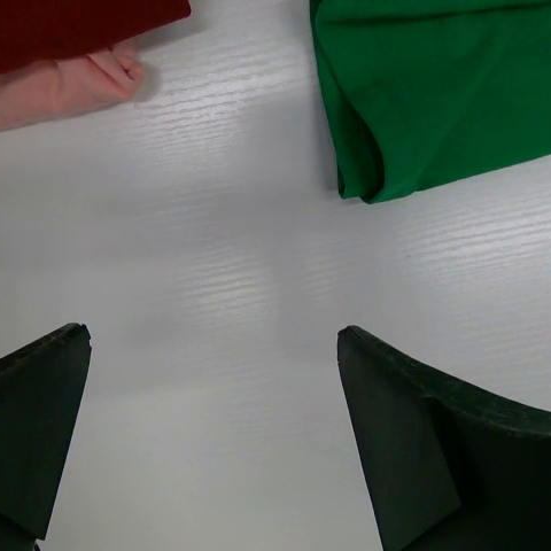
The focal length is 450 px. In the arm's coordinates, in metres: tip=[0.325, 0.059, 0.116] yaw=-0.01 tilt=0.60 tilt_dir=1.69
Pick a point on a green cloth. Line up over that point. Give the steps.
Green cloth: at (445, 91)
Spot straight below the gripper: (237, 257)
Error right in the picture ≈ 0.093 m
Error up in the picture ≈ 0.081 m
Picture right, in the arm's axes = (cos(yaw), sin(yaw)) = (cos(-0.01), sin(-0.01)) = (1.000, -0.010)
Picture up, in the arm's axes = (-sin(yaw), cos(yaw)) = (0.010, 1.000)
Move = error right · picture right + error up · picture up = 0.093 · (1.000, -0.010) + 0.081 · (0.010, 1.000) = (0.094, 0.080) m
Goal = tip + move = (0.325, 0.059) + (0.094, 0.080) = (0.419, 0.139) m
Length of the move = √(0.094² + 0.080²) = 0.123 m
Lined up before the move (within 0.02 m)? 0.123 ≥ 0.02, so no
